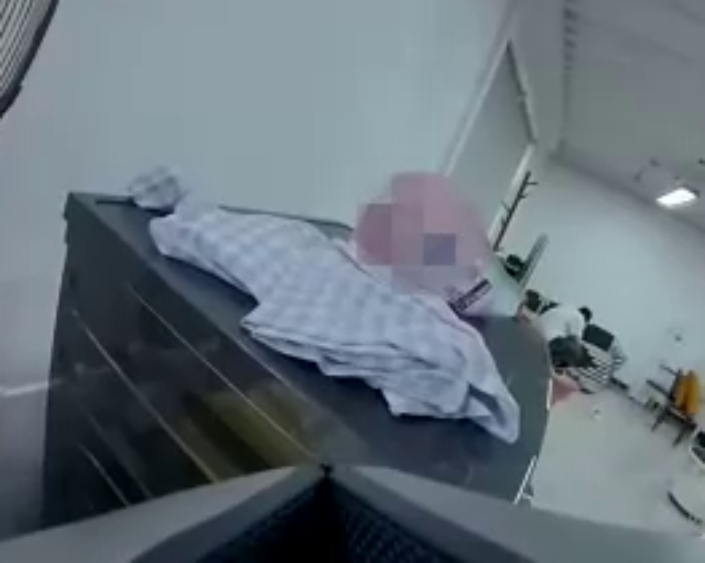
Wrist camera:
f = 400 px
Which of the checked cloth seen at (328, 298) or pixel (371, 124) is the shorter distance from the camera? checked cloth seen at (328, 298)
